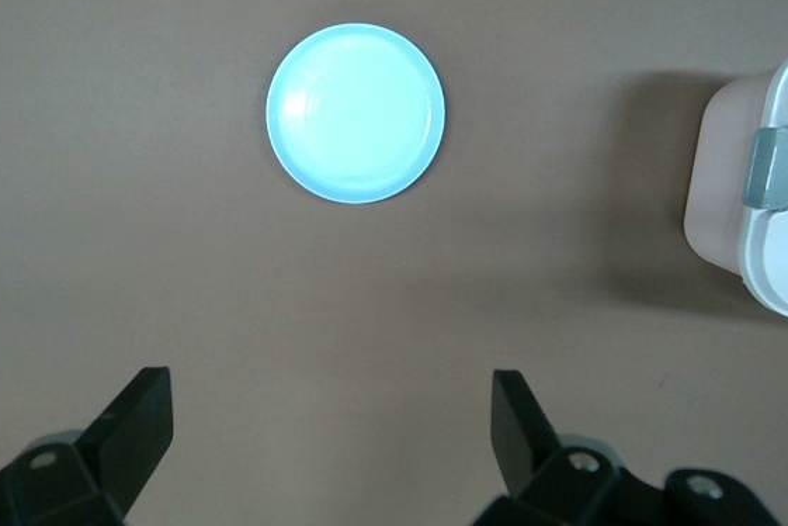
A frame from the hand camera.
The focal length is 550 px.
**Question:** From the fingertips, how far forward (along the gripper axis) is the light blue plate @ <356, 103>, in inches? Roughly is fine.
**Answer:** 17in in the pointing direction.

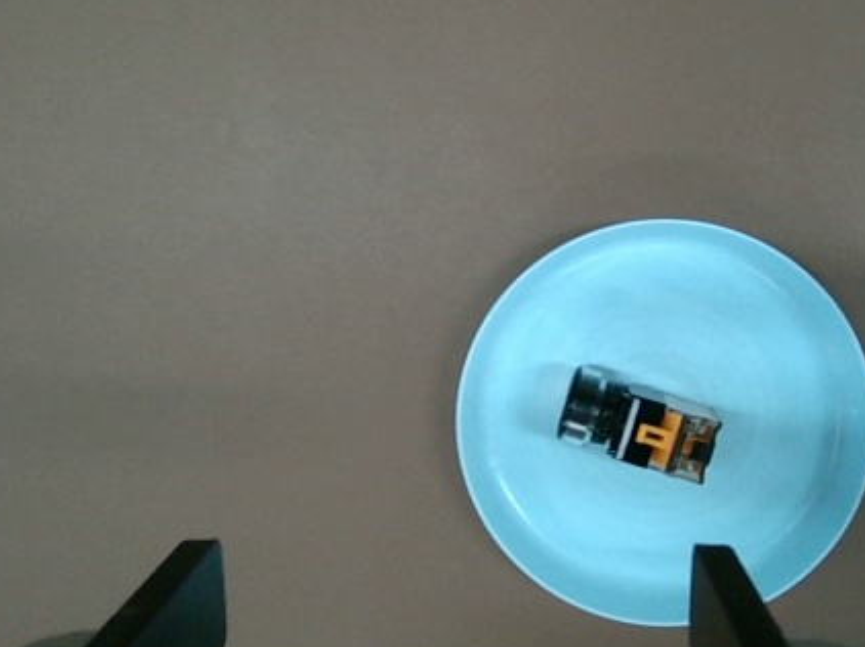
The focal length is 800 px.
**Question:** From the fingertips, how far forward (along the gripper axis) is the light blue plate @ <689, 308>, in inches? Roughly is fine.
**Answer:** 8in in the pointing direction.

